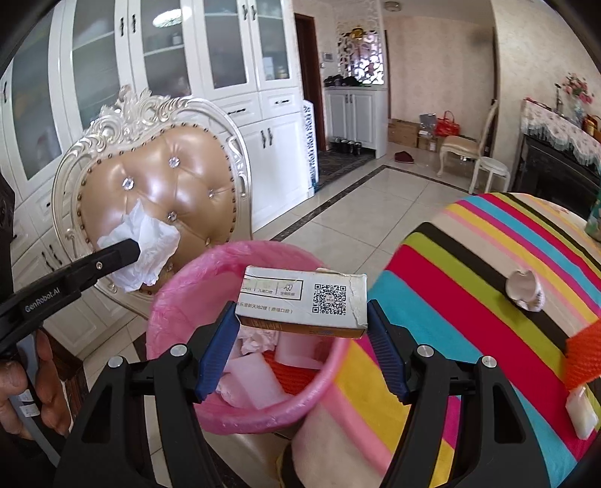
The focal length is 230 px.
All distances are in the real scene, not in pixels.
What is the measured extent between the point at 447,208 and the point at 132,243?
1.762 ft

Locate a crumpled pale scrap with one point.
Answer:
(524, 291)

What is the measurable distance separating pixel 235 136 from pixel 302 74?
9.228ft

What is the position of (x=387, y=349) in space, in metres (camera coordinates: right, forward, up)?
(0.033, 0.079, -0.039)

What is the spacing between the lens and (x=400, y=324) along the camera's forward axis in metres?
0.243

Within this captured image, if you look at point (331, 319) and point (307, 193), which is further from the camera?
point (307, 193)

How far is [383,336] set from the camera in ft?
0.279

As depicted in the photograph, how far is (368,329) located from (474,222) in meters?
0.433

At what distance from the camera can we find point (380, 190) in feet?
7.080

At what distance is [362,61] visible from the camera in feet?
7.742

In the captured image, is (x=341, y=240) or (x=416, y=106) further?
(x=416, y=106)

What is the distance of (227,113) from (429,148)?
3310mm

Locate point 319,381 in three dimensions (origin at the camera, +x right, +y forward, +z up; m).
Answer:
(0.014, 0.177, -0.117)

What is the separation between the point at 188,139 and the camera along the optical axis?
477 mm

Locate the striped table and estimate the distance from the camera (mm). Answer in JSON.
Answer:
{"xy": [488, 262], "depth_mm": 293}

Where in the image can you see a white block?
[582, 413]

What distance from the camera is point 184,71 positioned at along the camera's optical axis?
857mm

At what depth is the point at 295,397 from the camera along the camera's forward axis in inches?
6.55

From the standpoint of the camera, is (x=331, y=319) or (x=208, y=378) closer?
(x=208, y=378)

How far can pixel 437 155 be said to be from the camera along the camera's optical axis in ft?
9.729
